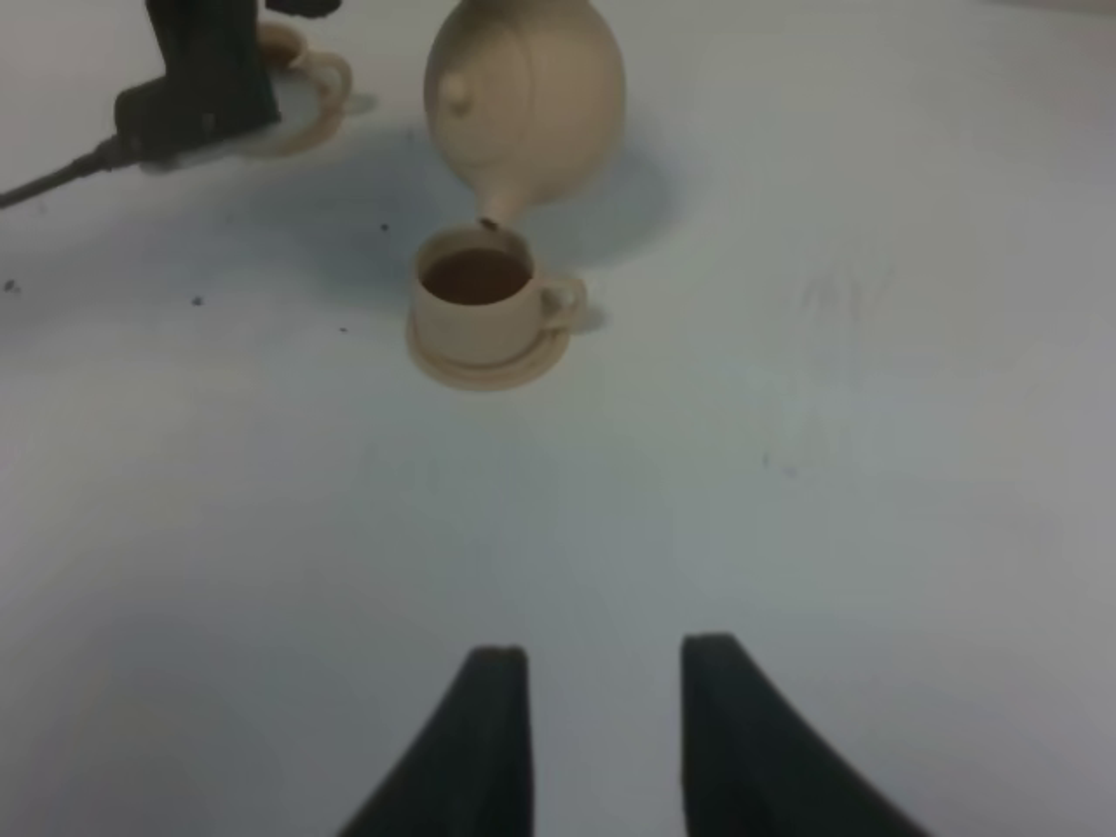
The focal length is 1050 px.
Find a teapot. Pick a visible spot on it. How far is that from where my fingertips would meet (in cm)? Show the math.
Where the fingertips would meet: pixel (595, 694), depth ≈ 12.0 cm
Teapot: pixel (525, 74), depth ≈ 40.8 cm
Forward = object depth − fingertip depth = 40.8 − 12.0 = 28.8 cm
Right of the fingertips ≈ -1.6 cm
Down from the fingertips ≈ -16.6 cm
Straight-line distance = √(forward² + right² + down²) = √(28.8² + (-1.6)² + (-16.6)²) = 33.3 cm
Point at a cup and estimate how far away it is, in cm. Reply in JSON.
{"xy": [485, 309], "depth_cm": 42.7}
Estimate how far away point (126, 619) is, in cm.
38.9
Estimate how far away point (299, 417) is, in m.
0.450
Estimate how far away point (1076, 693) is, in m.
0.098
